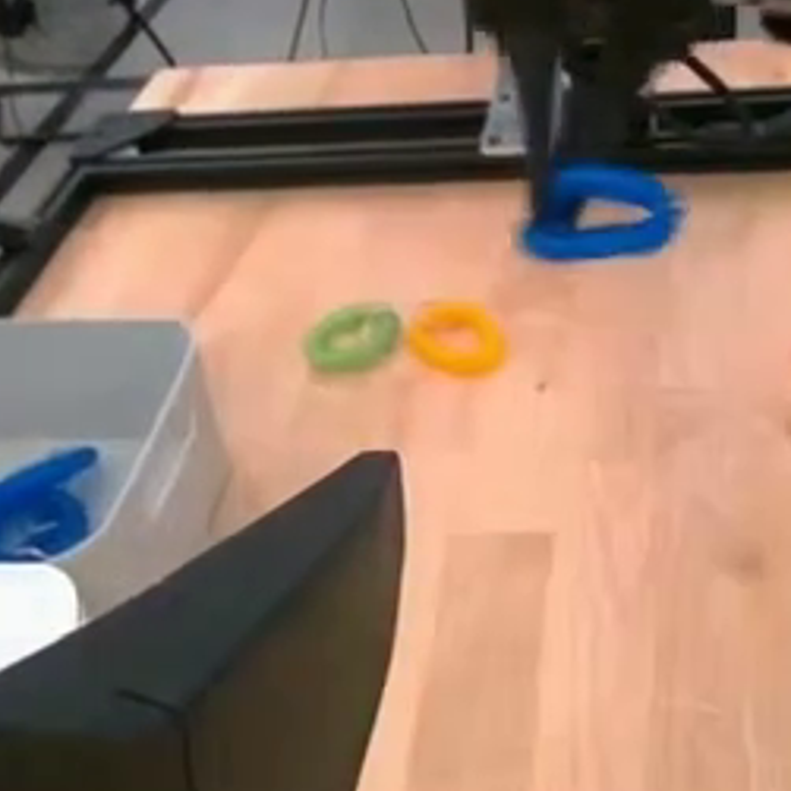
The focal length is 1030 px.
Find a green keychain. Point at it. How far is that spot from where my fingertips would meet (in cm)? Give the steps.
Where the fingertips would meet: pixel (638, 485), depth ≈ 11.0 cm
Green keychain: pixel (357, 332), depth ≈ 57.3 cm
Ahead = object depth − fingertip depth = 57.3 − 11.0 = 46.3 cm
Right of the fingertips ≈ -11.4 cm
Down from the fingertips ≈ -0.5 cm
Distance = √(ahead² + right² + down²) = √(46.3² + (-11.4)² + (-0.5)²) = 47.7 cm
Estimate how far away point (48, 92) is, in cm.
270.1
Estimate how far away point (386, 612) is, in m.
0.096
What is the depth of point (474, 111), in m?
0.714
